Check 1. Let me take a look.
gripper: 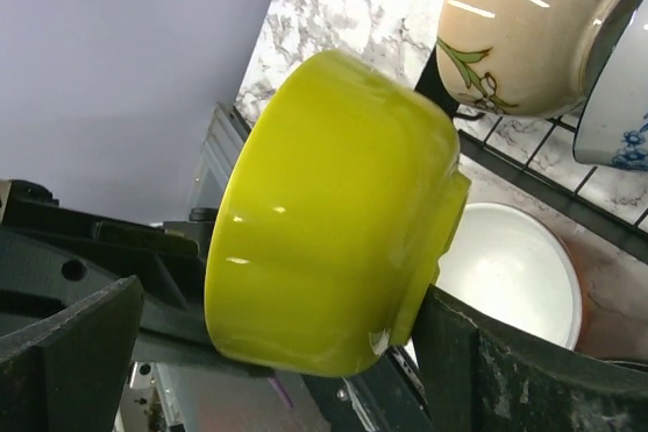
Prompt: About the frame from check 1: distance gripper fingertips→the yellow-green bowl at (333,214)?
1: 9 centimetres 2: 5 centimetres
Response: 2: 5 centimetres

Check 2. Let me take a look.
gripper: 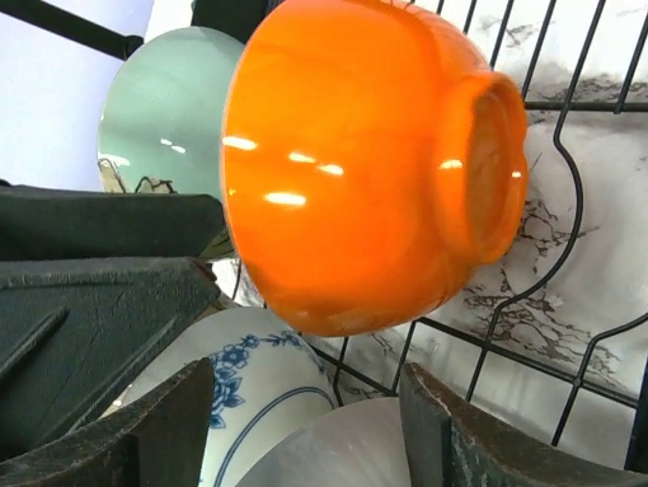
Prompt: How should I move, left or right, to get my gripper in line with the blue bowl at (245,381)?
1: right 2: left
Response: 2: left

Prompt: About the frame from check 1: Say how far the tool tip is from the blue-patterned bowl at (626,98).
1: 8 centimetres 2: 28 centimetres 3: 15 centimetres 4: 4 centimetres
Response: 3: 15 centimetres

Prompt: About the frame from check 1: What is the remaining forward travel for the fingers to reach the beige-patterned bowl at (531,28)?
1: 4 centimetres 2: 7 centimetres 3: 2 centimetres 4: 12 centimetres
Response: 4: 12 centimetres

